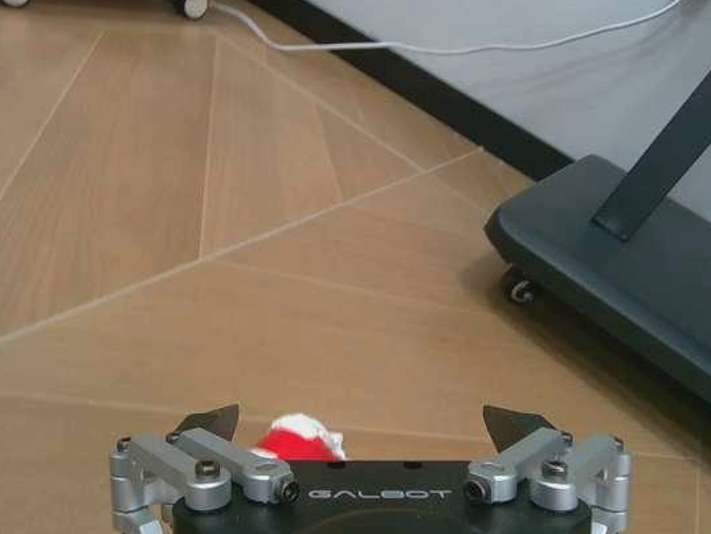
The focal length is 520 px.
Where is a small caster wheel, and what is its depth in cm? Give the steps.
Location: (518, 286)
Opposite edges: (505, 275), (531, 301)
Size in the image = √((531 − 505)² + (301 − 275)²) = 37 px
Physical size ≈ 3.7 cm
Distance = focal length × physical size ÷ size in the image = 520 × 3.7 ÷ 37 = 52.0 cm
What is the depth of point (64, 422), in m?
0.261
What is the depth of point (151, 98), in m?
0.561
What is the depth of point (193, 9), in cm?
80.8
